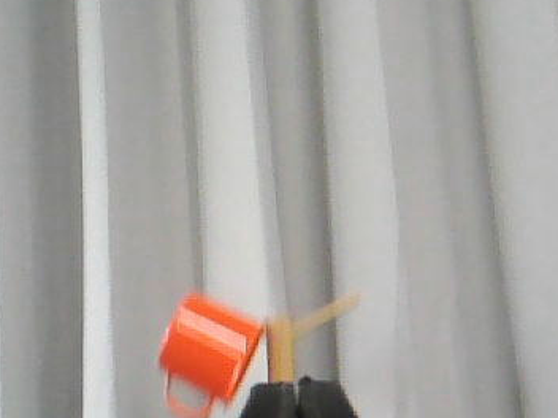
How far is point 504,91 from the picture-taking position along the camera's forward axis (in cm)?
77.7

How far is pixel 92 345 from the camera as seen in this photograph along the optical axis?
80.2 centimetres

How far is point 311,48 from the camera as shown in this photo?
2.805 feet

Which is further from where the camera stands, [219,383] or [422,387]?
[422,387]

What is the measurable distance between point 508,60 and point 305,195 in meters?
0.244

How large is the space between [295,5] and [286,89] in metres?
0.093

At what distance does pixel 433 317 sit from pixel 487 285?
0.216ft

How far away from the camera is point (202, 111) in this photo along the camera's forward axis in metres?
0.847

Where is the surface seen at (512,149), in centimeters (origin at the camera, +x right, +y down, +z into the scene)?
(23.0, -5.8, 76.9)

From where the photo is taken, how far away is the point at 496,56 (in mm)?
783

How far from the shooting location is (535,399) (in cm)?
74.0

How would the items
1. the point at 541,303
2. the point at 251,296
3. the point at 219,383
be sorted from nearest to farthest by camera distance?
the point at 219,383 → the point at 541,303 → the point at 251,296

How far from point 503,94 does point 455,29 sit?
0.087 m

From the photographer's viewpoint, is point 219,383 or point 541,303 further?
point 541,303

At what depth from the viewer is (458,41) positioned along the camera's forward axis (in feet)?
2.642

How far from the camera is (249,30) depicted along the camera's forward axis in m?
0.834

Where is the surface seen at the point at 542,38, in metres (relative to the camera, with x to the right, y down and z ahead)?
(0.256, -0.165, 0.765)

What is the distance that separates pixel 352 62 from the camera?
2.672 ft

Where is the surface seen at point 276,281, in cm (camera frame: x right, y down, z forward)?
(-0.2, 7.4, 80.1)

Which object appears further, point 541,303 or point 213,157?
point 213,157

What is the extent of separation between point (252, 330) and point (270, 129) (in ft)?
0.891

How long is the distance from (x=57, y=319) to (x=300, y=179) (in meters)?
0.305

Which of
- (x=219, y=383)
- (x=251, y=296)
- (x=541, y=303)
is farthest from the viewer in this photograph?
(x=251, y=296)
